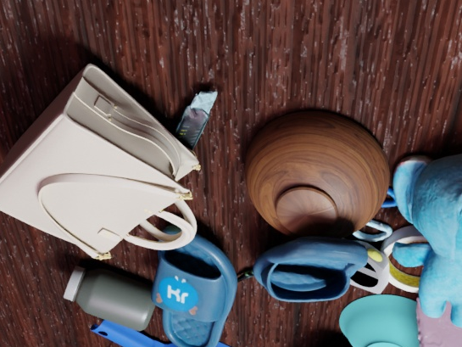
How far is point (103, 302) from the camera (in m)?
0.94
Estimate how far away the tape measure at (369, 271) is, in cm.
86.5
